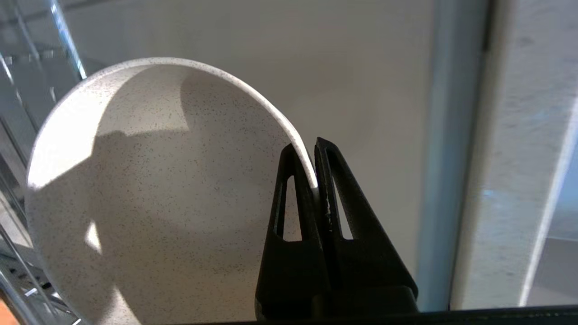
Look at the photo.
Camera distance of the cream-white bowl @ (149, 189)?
0.174 meters
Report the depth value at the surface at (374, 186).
0.238 meters
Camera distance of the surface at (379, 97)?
0.204 meters
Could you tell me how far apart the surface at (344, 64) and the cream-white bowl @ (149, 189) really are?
0.150 meters
